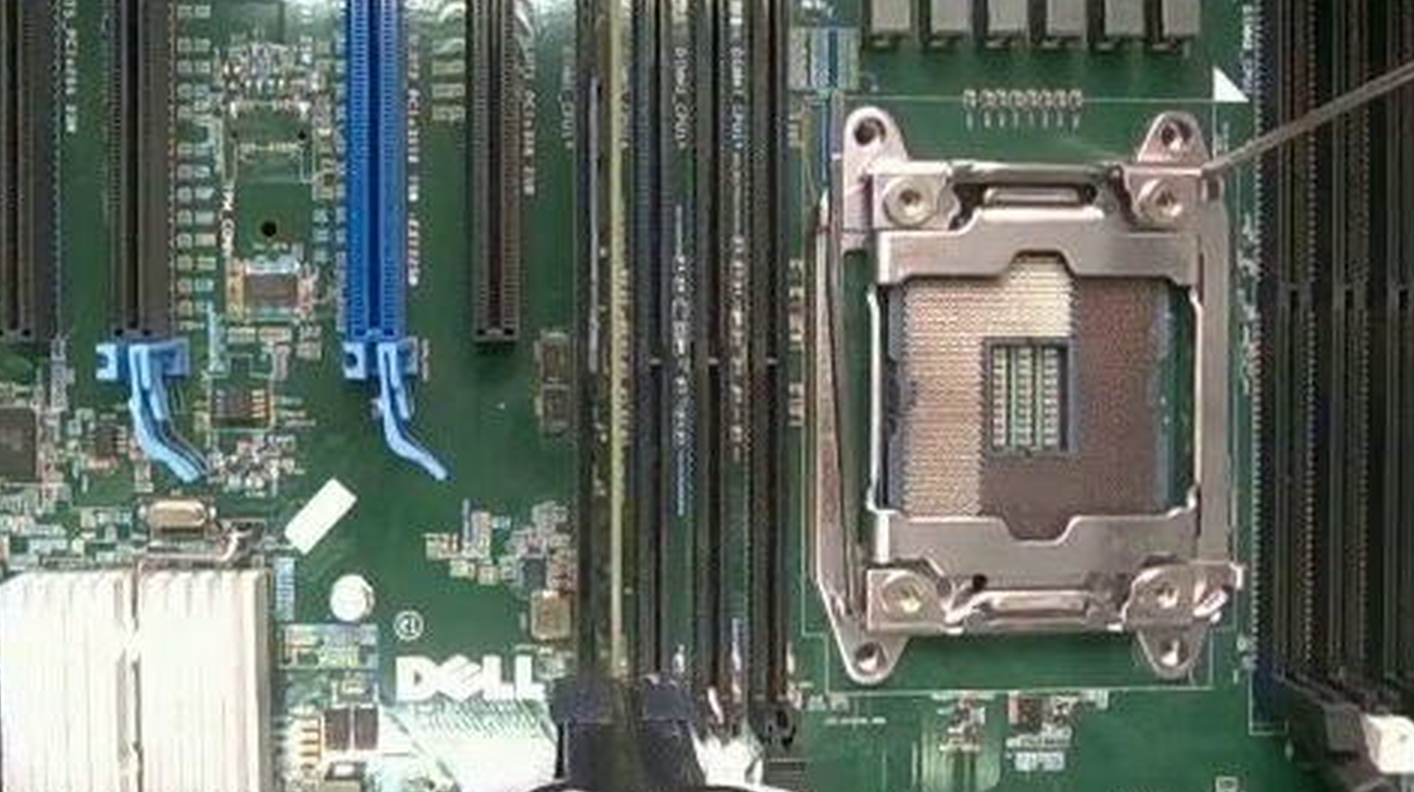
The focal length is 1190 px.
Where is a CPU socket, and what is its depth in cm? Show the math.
Location: (1022, 403)
Opposite edges: (1017, 163), (1026, 631)
Apparent size = sqrt((1026 - 1017)^2 + (631 - 163)^2) = 468 px
True size ≈ 8.3 cm
Depth = focal length * true size / apparent size = 1190 * 8.3 / 468 = 21.1 cm
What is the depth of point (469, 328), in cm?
21.0
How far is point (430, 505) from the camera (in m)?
0.210
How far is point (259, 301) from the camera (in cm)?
20.9
